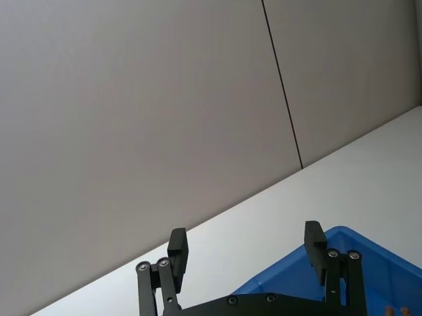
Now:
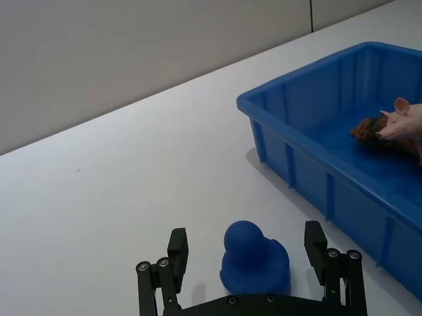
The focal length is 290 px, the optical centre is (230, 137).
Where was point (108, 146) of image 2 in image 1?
out of view
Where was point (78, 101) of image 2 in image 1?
[80, 267]
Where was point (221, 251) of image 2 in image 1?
out of view
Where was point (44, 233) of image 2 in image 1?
out of view
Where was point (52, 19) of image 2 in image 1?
[60, 200]
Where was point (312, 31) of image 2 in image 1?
[301, 167]
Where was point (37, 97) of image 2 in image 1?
[41, 270]
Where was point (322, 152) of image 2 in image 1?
out of view
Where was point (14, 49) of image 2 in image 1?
[24, 231]
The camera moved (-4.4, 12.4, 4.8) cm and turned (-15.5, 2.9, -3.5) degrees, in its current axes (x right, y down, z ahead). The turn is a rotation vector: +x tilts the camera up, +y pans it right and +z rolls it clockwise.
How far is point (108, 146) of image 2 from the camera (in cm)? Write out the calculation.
In image 1: out of view, so can't triangulate
Depth by eye ≈ 38.1 cm
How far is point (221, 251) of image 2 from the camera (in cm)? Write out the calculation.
In image 1: out of view, so can't triangulate
Depth by eye ≈ 22.1 cm
